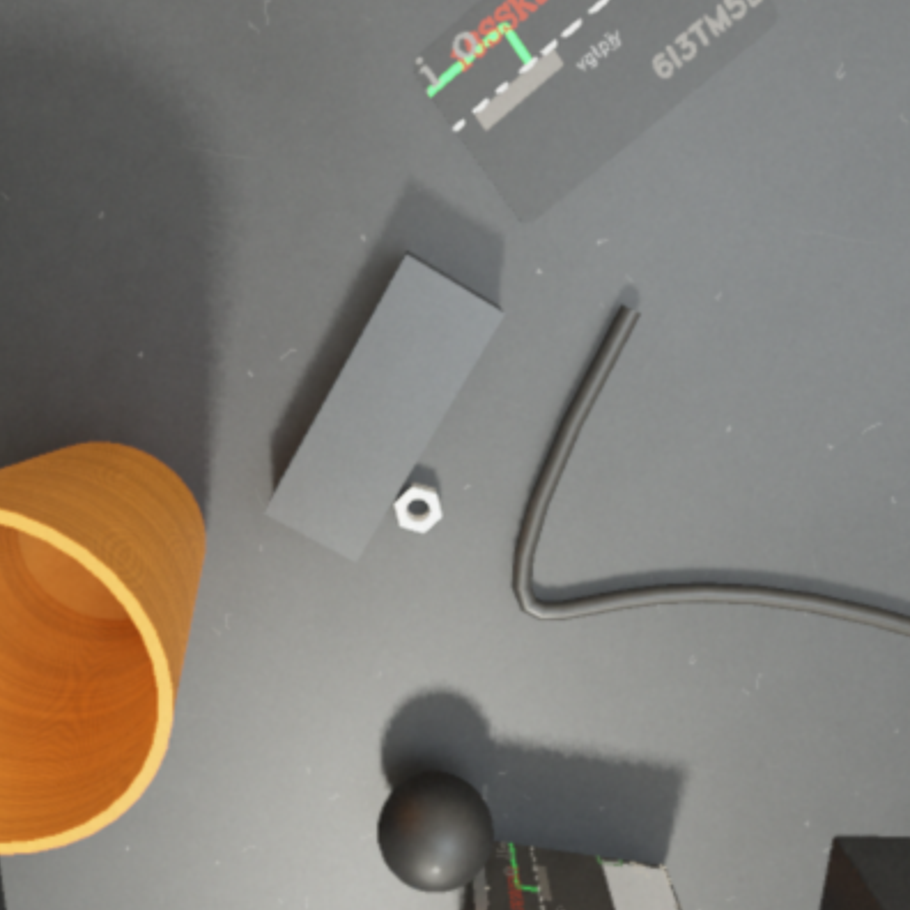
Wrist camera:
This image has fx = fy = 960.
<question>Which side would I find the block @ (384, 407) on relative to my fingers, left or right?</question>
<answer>left</answer>
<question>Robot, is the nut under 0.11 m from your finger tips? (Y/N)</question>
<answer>N</answer>
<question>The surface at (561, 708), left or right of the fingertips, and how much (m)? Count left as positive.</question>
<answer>-0.049</answer>
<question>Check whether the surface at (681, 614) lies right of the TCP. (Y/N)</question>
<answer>Y</answer>
